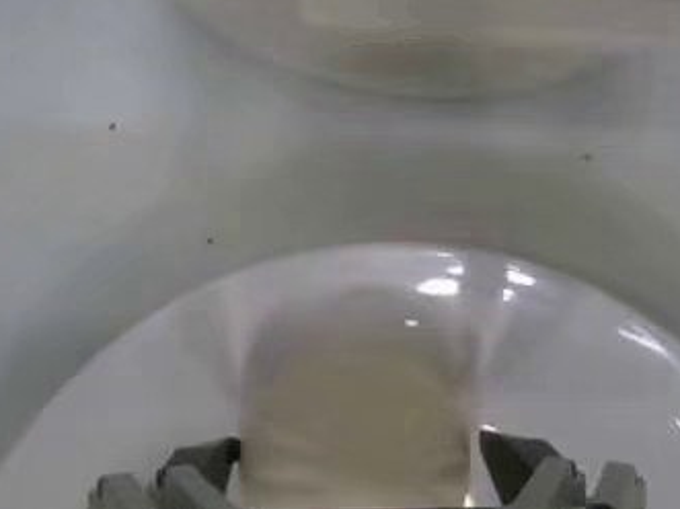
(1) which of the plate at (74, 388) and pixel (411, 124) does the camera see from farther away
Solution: Pixel (411, 124)
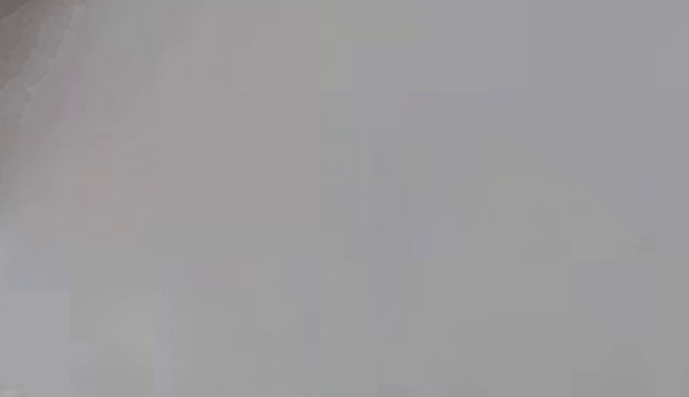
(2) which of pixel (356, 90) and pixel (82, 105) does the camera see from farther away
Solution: Pixel (82, 105)
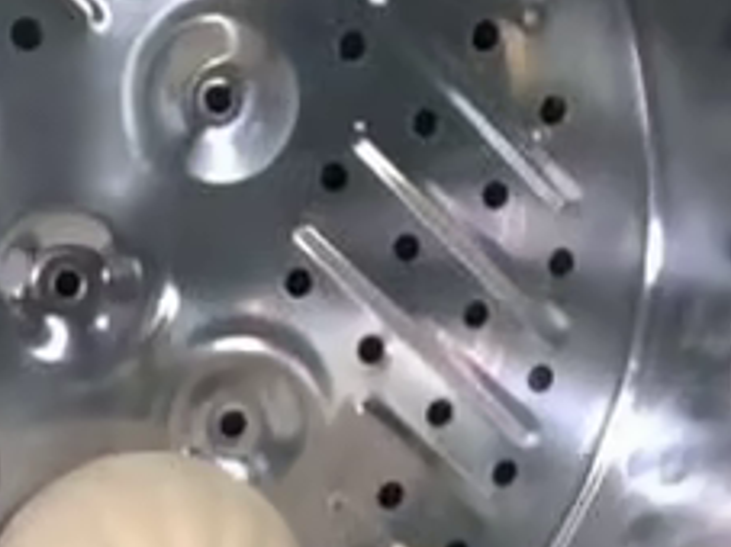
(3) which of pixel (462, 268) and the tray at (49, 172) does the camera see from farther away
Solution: Pixel (462, 268)
